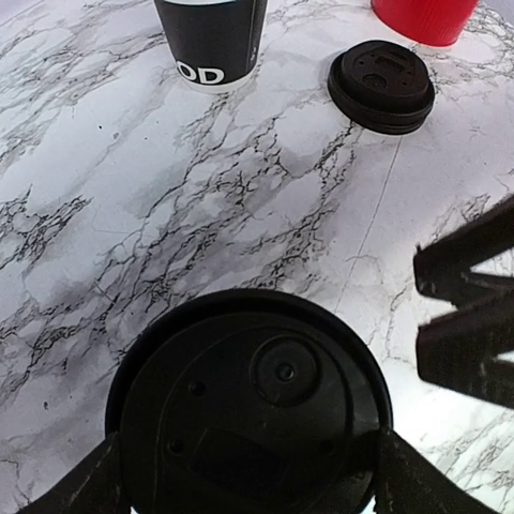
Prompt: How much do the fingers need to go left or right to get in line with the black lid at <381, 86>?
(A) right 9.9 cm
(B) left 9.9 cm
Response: A

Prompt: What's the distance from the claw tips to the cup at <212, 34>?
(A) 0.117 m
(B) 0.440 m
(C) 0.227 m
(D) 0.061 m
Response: C

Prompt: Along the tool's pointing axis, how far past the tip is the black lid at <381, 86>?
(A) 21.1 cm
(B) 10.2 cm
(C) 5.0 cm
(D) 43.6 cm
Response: A

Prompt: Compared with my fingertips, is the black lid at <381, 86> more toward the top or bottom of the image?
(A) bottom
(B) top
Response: B

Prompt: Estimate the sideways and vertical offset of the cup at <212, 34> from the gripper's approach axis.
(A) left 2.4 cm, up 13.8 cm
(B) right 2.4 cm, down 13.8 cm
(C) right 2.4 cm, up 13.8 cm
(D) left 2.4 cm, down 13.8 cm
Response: A

